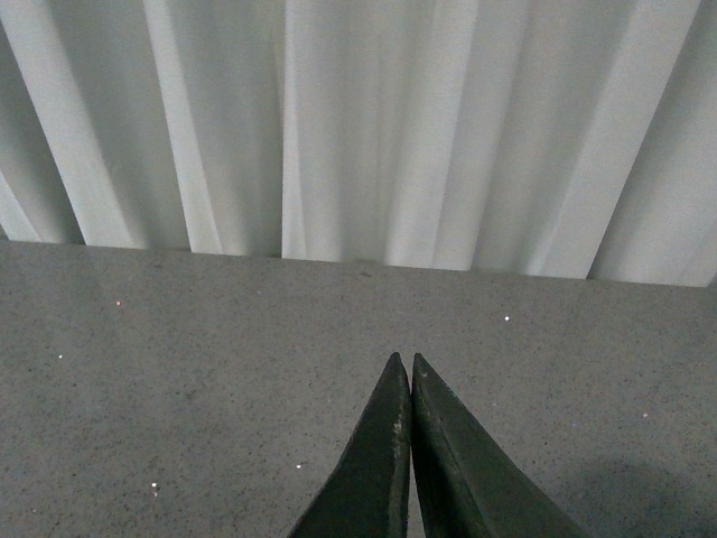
[request] Say which is more distant from the camera: the surface at [593, 36] or the surface at [229, 503].
[reply] the surface at [593, 36]
[request] The surface at [620, 494] or the surface at [465, 257]: which one is farther away from the camera?
[reply] the surface at [465, 257]
[request] Between the surface at [529, 488] and the surface at [376, 316], which is at greater depth?
[reply] the surface at [376, 316]
[request] need distance the surface at [620, 494] to the surface at [376, 316]
[reply] 11.7 inches
[request] How long would a straight line from the surface at [146, 352] to the surface at [465, 257] be?
[reply] 16.5 inches
[request] Quick check: how far is the surface at [593, 36] from the surface at [529, 488]?
[reply] 21.1 inches
